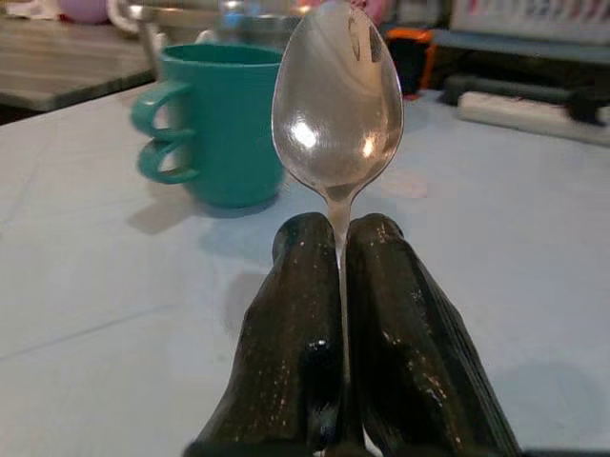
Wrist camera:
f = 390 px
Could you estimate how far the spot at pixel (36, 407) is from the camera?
approximately 13.7 cm
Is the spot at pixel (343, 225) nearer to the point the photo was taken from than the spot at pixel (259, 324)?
no
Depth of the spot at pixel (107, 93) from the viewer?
approximately 52.9 cm
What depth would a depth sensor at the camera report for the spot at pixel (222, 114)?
approximately 20.5 cm
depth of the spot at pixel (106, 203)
approximately 26.0 cm
